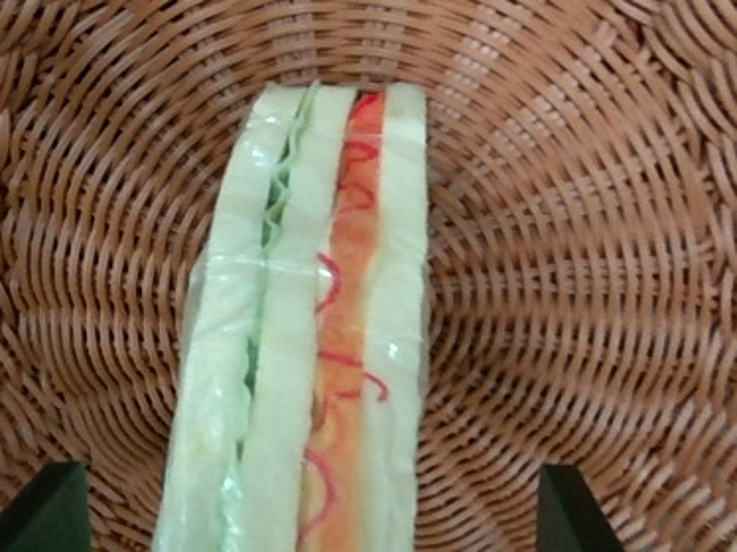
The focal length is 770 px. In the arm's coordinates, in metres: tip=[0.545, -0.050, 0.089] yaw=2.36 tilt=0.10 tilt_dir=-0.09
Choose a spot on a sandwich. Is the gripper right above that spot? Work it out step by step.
Sandwich: at (312, 399)
Going straight down, the gripper lands at: (319, 476)
Offset right in the picture ≈ -0.001 m
Offset up in the picture ≈ 0.021 m
Picture right, in the arm's axes = (cos(yaw), sin(yaw)) = (cos(2.36), sin(2.36)) = (-0.710, 0.704)
Picture up, in the arm's axes = (-sin(yaw), cos(yaw)) = (-0.704, -0.710)
Move = offset right * picture right + offset up * picture up = -0.001 * (-0.710, 0.704) + 0.021 * (-0.704, -0.710) = (-0.014, -0.016) m
New position = tip + move = (0.545, -0.050) + (-0.014, -0.016) = (0.531, -0.066) m
Distance to move = sqrt((-0.014)^2 + (-0.016)^2) = 0.021 m
Lined up (within 0.02 m)? 0.021 >= 0.02, so no
